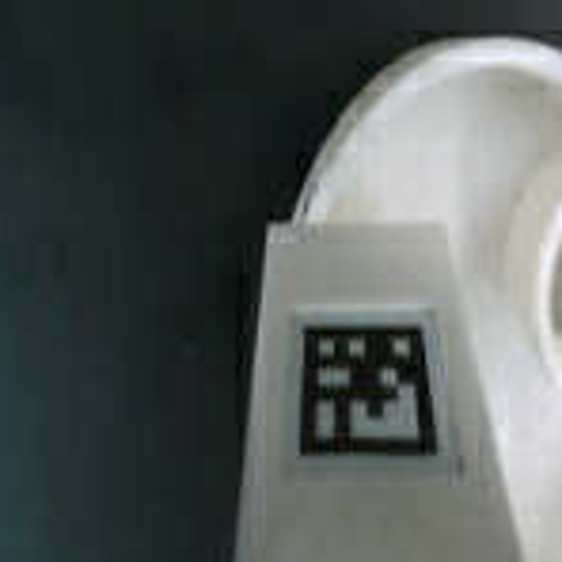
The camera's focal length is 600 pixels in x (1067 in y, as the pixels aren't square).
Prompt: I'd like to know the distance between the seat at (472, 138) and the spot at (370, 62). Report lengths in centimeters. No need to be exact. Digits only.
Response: 3

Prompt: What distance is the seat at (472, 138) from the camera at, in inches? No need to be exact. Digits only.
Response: 6

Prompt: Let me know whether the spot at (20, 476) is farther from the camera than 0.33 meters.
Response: nope

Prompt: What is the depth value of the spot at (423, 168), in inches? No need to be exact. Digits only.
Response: 6

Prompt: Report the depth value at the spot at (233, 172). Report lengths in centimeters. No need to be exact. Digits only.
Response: 16

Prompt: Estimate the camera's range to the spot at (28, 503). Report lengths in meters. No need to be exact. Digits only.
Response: 0.17

